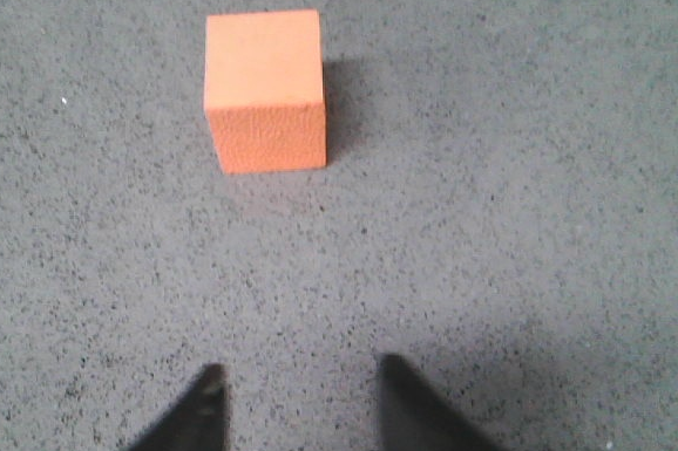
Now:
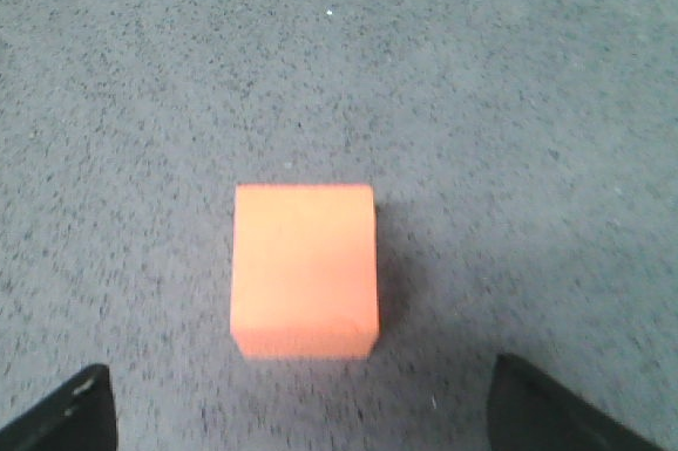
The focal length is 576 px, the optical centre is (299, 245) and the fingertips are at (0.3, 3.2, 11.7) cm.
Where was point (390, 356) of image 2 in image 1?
[346, 167]
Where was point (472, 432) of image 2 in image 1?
[416, 214]
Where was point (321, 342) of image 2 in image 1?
[283, 135]
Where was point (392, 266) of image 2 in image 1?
[346, 104]
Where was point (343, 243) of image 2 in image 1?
[293, 48]
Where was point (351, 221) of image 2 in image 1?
[300, 33]
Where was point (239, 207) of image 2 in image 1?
[209, 30]
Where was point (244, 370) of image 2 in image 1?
[224, 183]
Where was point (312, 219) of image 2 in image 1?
[268, 33]
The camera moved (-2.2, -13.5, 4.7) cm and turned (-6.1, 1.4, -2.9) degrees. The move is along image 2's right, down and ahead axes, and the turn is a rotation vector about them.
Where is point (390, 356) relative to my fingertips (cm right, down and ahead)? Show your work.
Same point in image 1: (346, 167)
Lens distortion: small
Corrected for the turn = (346, 167) rotated by (6.1, -1.4, 2.9) degrees = (338, 106)
Shift in y = 106 − 356 = -250 px
Pixels from centre = 106 − 245 = -139 px
Depth = (focal length × move down − pixels from centre × move ahead) ÷ shift = (576 × (-13.5) − (-139) × 4.7) ÷ (-250) = (-7776 − (-653.3)) ÷ (-250) = -7122.7 ÷ (-250) = 28.5 cm
Right of the camera = (x − centre x) × depth ÷ focal length = (390 − 299) × 28.5 ÷ 576 = 4.5 cm
Down from the camera = (y − centre y) × depth ÷ focal length = (356 − 245) × 28.5 ÷ 576 = 5.5 cm
From the fingertips = (right, down, depth) − fingertips = (4.5, 5.5, 28.5) − (0.3, 3.2, 11.7) = (4.2, 2.3, 16.8) cm
If I closed now, would that point be between the fingertips? no
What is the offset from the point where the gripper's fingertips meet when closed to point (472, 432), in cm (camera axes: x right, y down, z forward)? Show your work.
Same point in image 1: (416, 214)
Lens distortion: small
Corrected for the turn = (416, 214) rotated by (6.1, -1.4, 2.9) degrees = (406, 158)
Shift in y = 158 − 432 = -274 px
Pixels from centre = 158 − 245 = -87 px
Depth = (focal length × move down − pixels from centre × move ahead) ÷ shift = (576 × (-13.5) − (-87) × 4.7) ÷ (-274) = (-7776 − (-408.9)) ÷ (-274) = -7367.1 ÷ (-274) = 26.9 cm
Right of the camera = (x − centre x) × depth ÷ focal length = (472 − 299) × 26.9 ÷ 576 = 8.1 cm
Down from the camera = (y − centre y) × depth ÷ focal length = (432 − 245) × 26.9 ÷ 576 = 8.7 cm
From the fingertips = (right, down, depth) − fingertips = (8.1, 8.7, 26.9) − (0.3, 3.2, 11.7) = (7.8, 5.5, 15.2) cm
If I closed now, would that point be between the fingertips? no
